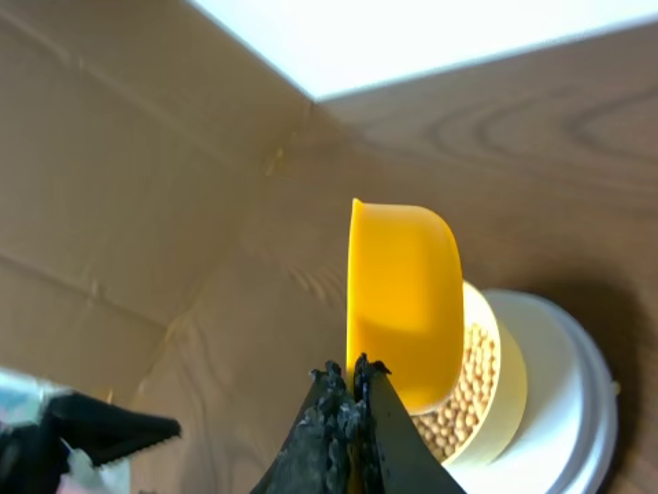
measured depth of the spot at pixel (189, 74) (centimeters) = 89.8
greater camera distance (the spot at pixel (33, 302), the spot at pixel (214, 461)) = spot at pixel (33, 302)
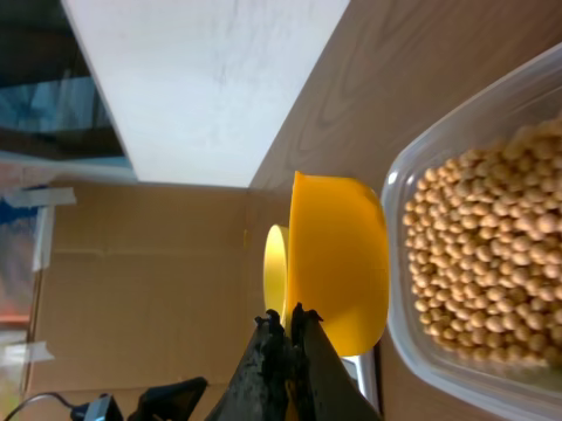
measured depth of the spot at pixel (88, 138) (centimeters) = 116.1
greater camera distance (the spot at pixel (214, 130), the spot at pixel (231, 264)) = spot at pixel (231, 264)
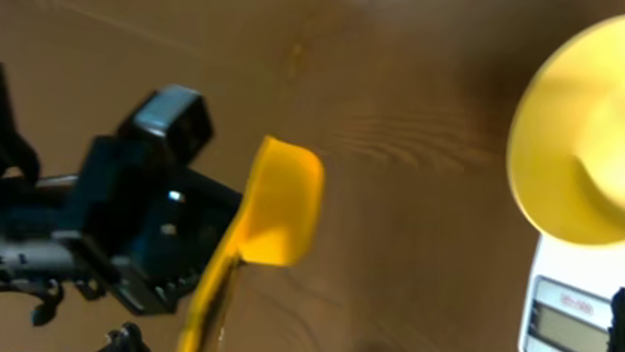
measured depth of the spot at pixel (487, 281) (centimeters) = 37.7
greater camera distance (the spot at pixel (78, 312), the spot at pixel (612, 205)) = spot at pixel (78, 312)
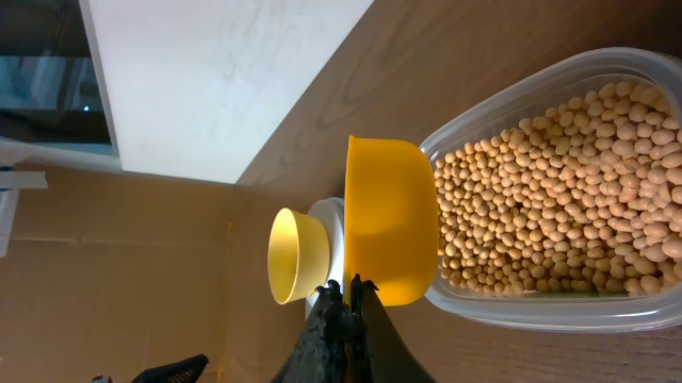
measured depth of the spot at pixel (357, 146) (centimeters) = 12.2
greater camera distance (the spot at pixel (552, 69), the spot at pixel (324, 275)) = spot at pixel (324, 275)
